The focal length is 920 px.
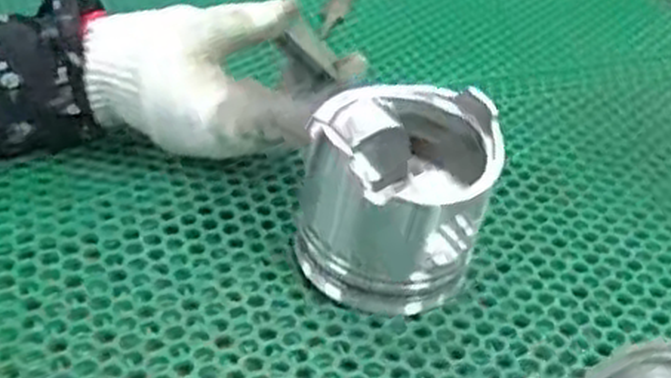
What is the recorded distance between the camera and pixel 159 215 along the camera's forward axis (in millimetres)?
502

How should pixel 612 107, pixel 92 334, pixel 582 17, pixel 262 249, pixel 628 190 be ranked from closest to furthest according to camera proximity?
pixel 92 334, pixel 262 249, pixel 628 190, pixel 612 107, pixel 582 17

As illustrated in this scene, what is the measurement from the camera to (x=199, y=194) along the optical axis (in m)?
0.516

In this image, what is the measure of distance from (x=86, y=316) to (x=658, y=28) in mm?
528

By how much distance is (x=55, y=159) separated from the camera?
53.4cm

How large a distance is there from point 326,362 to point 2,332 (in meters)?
0.149

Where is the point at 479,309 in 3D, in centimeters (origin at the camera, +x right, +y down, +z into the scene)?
(7.3, 6.1, 46.1)

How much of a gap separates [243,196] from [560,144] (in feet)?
0.715

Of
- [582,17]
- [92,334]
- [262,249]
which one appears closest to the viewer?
[92,334]

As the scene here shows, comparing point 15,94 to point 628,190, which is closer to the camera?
point 15,94

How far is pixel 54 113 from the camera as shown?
0.507 metres

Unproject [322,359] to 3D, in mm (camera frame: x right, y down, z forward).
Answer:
(-6, 79, 428)

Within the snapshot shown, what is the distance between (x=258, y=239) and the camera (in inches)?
19.47

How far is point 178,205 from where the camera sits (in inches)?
20.02

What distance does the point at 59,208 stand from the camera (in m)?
0.501

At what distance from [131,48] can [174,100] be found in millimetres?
35

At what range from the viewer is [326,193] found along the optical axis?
1.472 ft

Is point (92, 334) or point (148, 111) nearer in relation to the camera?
point (92, 334)

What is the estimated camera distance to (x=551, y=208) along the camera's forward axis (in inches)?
21.01

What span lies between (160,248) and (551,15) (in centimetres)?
43.0

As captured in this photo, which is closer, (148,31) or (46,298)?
(46,298)

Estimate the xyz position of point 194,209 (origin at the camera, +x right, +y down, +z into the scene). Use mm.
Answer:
(-76, 11, 506)

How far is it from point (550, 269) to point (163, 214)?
21.1 cm
